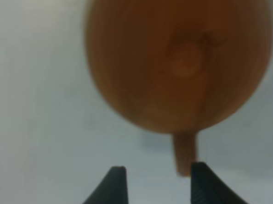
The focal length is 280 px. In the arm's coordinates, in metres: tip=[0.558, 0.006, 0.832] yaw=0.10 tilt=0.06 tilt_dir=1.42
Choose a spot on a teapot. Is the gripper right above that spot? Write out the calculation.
Teapot: pixel (179, 64)
Where the gripper would land: (146, 112)
Gap right in the image ≈ 0.020 m
Gap up in the image ≈ 0.033 m
Image right, in the arm's axes = (cos(yaw), sin(yaw)) = (cos(0.10), sin(0.10)) = (0.995, 0.100)
Image up, in the arm's axes = (-sin(yaw), cos(yaw)) = (-0.100, 0.995)
Move = gap right * image right + gap up * image up = 0.020 * (0.995, 0.100) + 0.033 * (-0.100, 0.995) = (0.017, 0.035) m
Target = tip + move = (0.558, 0.006) + (0.017, 0.035) = (0.575, 0.041) m
Distance to move = sqrt(0.017^2 + 0.035^2) = 0.039 m
Lined up (within 0.02 m)? 0.039 >= 0.02, so no
